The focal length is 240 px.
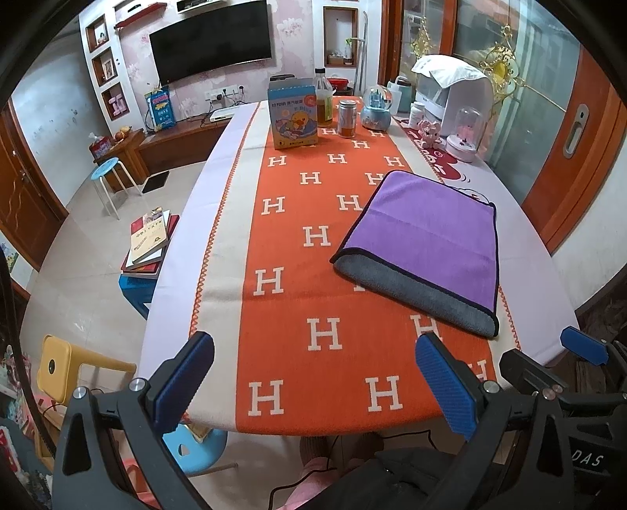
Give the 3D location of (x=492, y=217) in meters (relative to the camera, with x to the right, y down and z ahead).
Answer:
(0.421, -0.114, 0.440)

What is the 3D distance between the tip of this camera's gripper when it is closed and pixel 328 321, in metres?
0.204

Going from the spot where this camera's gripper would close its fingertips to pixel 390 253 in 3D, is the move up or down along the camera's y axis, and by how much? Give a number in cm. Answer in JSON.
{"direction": "up", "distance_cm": 5.6}

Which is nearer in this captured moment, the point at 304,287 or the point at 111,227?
the point at 304,287

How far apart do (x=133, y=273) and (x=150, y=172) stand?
78.02 inches

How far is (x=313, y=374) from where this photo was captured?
0.944 feet

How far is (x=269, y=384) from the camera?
0.920 ft

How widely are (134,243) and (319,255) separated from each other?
0.695m

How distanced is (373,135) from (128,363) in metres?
1.527

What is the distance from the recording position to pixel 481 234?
1.344ft

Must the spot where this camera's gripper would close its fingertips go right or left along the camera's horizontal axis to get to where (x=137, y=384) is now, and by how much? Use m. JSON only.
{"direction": "left", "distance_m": 0.063}

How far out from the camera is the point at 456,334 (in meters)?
0.305

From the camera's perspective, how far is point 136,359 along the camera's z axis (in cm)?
99.9

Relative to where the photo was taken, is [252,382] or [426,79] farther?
[426,79]

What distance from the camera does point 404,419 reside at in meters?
0.246

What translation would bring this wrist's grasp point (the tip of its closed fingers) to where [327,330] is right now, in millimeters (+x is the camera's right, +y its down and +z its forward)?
(21, 53, 191)

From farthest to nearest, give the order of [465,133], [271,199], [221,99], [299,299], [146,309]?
[221,99], [146,309], [465,133], [271,199], [299,299]

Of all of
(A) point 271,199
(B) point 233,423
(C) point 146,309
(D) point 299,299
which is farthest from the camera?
(C) point 146,309

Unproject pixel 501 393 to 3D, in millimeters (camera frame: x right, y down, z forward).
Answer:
(68, 45, 57)

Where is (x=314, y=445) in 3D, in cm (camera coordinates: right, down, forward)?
(0.6, 69.1, 74.2)

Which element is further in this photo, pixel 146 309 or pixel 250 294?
pixel 146 309

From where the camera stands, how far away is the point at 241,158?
585 millimetres

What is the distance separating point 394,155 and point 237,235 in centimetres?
45.8

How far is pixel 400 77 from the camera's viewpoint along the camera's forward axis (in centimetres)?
69.9

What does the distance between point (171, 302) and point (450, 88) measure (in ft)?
3.016

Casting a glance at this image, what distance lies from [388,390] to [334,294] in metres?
0.159

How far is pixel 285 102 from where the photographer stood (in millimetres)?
489
